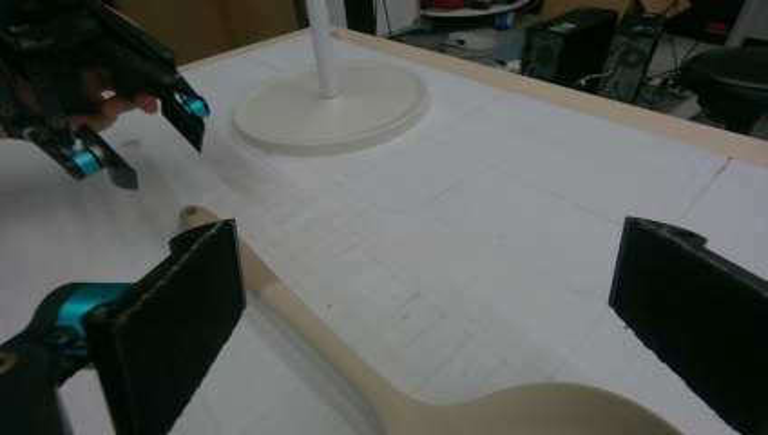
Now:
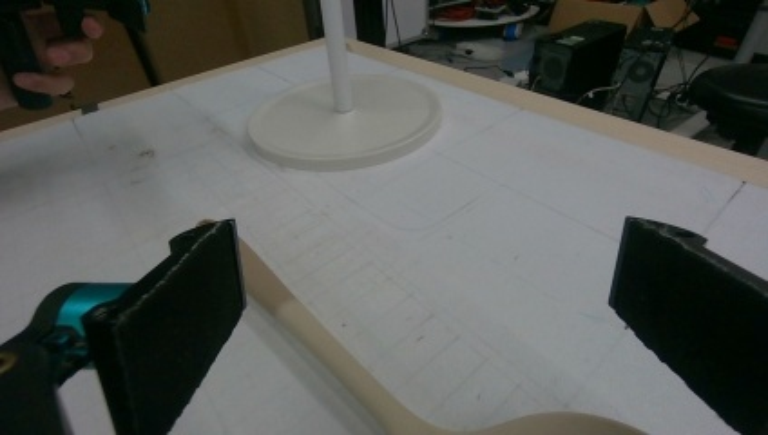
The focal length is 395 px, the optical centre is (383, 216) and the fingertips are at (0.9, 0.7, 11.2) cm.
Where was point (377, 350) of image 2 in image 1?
[362, 329]
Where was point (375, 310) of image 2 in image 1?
[361, 291]
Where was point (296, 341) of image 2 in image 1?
[280, 323]
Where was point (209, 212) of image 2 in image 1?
[193, 199]
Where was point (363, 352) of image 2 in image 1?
[348, 332]
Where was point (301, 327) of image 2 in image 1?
[286, 309]
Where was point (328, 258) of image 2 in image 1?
[314, 241]
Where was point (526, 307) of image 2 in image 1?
[512, 284]
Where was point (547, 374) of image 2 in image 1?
[532, 348]
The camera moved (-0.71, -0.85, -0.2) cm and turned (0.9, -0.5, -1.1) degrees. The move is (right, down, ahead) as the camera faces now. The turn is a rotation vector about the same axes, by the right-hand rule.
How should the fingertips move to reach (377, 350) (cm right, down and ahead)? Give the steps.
Match in image 1: (362, 329)
Lens distortion: small
With the camera's turn undone = (362, 329) rotated by (-0.9, 0.5, 1.1) degrees = (363, 335)
Disparity in y = 335 - 350 = -15 px
Pixels from centre = 335 - 216 = 119 px
Depth = (focal length * move down - pixels from centre * move ahead) / disparity = (395 * (-0.85) - 119 * (-0.2)) / (-15) = (-335.75 - (-23.8)) / (-15) = -311.95 / (-15) = 20.8 cm
Right of the camera = (x - centre x) * depth / focal length = (377 - 383) * 20.8 / 395 = -0.3 cm
Down from the camera = (y - centre y) * depth / focal length = (350 - 216) * 20.8 / 395 = 7.1 cm
Offset = (right, down, depth) - fingertips = (-0.3, 7.1, 20.8) - (0.9, 0.7, 11.2) = (-1.2, 6.4, 9.6) cm
Would closing now pinch that exact spot? no
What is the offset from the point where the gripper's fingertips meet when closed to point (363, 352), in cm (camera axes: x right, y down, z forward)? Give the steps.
Match in image 1: (348, 332)
Lens distortion: small
With the camera's turn undone = (348, 332) rotated by (-0.9, 0.5, 1.1) degrees = (349, 338)
Disparity in x = 349 - 363 = -14 px
Pixels from centre = 349 - 383 = -34 px
Depth = (focal length * move right - pixels from centre * move ahead) / disparity = (395 * (-0.71) - (-34) * (-0.2)) / (-14) = (-280.45 - 6.8) / (-14) = -287.25 / (-14) = 20.5 cm
Right of the camera = (x - centre x) * depth / focal length = (363 - 383) * 20.5 / 395 = -1.0 cm
Down from the camera = (y - centre y) * depth / focal length = (352 - 216) * 20.5 / 395 = 7.1 cm
Offset = (right, down, depth) - fingertips = (-1.0, 7.1, 20.5) - (0.9, 0.7, 11.2) = (-1.9, 6.4, 9.3) cm
Would closing now pinch that exact spot? no
